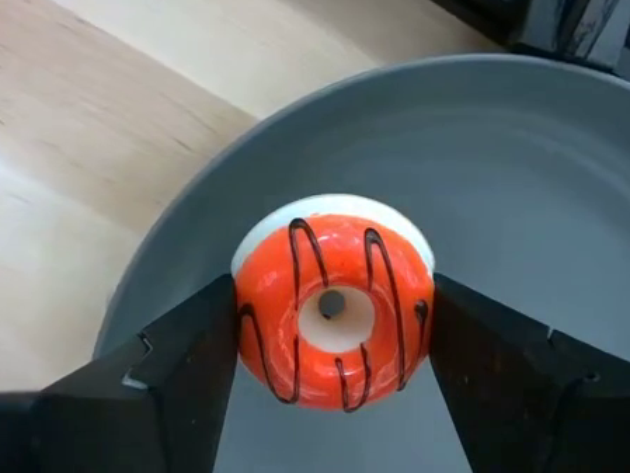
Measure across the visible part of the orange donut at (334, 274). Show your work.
True size: about 4.6 cm
Opposite edges: (332, 195), (332, 409)
Size in pixels = 409 - 195 = 214 px
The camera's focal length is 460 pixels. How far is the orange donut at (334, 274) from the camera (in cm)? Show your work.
Distance from the camera = focal length * true size / size in pixels = 460 * 4.6 / 214 = 9.9 cm
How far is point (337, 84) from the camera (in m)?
0.104
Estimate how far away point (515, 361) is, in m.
0.069
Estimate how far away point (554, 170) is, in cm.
12.7
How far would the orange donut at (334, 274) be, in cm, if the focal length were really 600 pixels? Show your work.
Distance from the camera = focal length * true size / size in pixels = 600 * 4.6 / 214 = 12.9 cm
